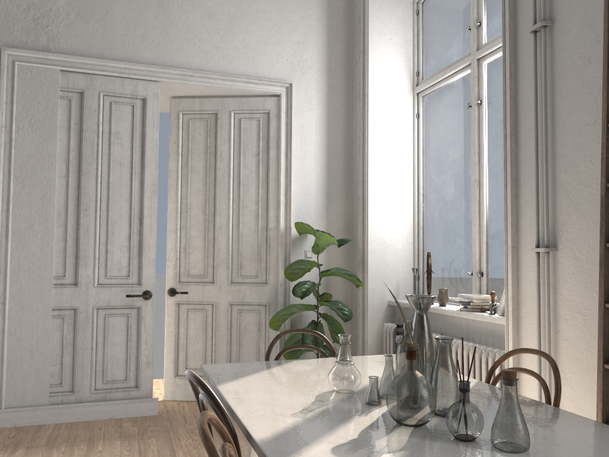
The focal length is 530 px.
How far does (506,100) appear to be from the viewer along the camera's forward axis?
118 inches

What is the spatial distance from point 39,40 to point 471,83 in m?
3.46

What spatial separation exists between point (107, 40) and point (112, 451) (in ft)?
10.5

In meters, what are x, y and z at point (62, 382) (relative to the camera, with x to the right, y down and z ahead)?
(-1.93, 1.19, 4.20)

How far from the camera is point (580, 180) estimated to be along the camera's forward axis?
2510 millimetres

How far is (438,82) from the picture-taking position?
4.56 meters

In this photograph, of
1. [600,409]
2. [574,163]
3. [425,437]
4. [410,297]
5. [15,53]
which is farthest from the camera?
[15,53]

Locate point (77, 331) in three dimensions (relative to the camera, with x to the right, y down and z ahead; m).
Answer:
(-1.82, 0.79, 4.24)

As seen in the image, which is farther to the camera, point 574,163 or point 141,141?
point 141,141

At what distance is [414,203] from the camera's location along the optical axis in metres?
4.84

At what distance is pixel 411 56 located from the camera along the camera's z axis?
16.1ft

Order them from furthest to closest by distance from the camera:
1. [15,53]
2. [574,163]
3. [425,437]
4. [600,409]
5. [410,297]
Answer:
[15,53] > [574,163] > [600,409] > [410,297] > [425,437]

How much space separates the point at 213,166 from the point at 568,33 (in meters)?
3.18

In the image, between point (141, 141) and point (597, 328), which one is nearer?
point (597, 328)

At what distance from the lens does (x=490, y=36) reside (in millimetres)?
3952

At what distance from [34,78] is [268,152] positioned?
2.00 metres

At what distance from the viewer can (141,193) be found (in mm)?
4474

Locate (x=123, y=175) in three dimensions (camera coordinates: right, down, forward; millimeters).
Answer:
(-1523, -486, 4436)

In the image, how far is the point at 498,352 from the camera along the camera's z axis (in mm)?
3178

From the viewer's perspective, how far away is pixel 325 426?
5.35 feet

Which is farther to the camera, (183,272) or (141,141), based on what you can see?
(183,272)

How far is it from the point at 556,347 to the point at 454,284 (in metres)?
1.69

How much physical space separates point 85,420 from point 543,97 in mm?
3975
